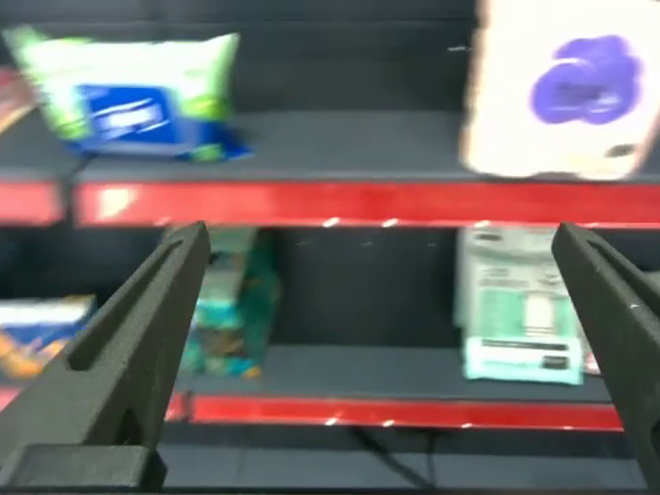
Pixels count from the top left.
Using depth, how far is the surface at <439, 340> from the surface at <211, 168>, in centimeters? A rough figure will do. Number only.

47

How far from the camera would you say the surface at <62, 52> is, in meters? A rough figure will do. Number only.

0.39

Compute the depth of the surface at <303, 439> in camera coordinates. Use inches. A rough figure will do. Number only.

37

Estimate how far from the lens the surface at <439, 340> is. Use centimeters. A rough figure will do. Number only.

73

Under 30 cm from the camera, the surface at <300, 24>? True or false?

False

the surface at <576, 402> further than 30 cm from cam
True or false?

True

